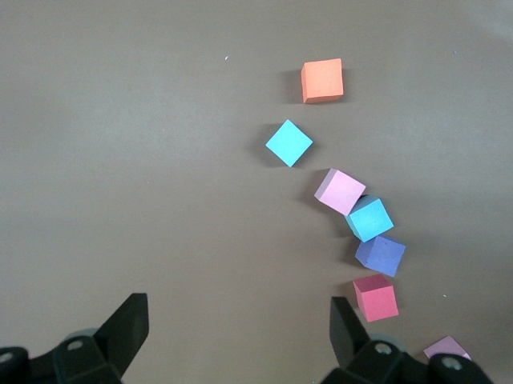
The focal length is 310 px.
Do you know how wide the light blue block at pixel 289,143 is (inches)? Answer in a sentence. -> The breadth of the light blue block at pixel 289,143 is about 2.3 in.
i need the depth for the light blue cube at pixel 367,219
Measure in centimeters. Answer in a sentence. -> Seen from the camera, the light blue cube at pixel 367,219 lies at a depth of 55.4 cm.
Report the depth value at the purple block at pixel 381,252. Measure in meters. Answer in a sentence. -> The purple block at pixel 381,252 lies at roughly 0.560 m from the camera.
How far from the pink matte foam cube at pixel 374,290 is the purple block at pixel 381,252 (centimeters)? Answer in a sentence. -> The segment joining the purple block at pixel 381,252 and the pink matte foam cube at pixel 374,290 has a length of 7.4 cm.
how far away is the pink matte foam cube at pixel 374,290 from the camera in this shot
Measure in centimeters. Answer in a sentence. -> In camera coordinates, the pink matte foam cube at pixel 374,290 has a depth of 57.2 cm.
